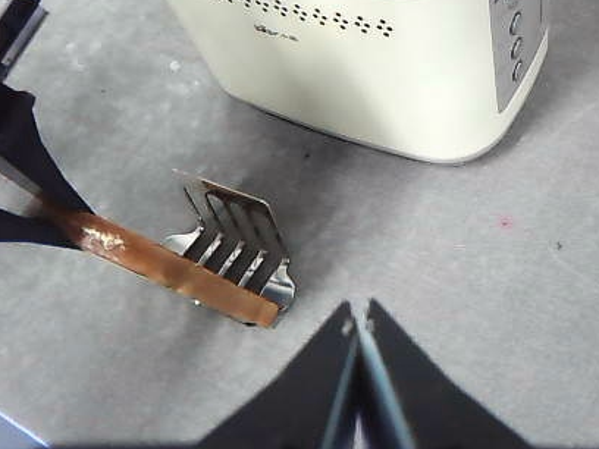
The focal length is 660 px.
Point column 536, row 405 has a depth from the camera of 37 cm.
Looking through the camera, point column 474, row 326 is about 40 cm away.
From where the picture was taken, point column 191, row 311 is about 46 cm away.
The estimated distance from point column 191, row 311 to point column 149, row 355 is 4 cm.
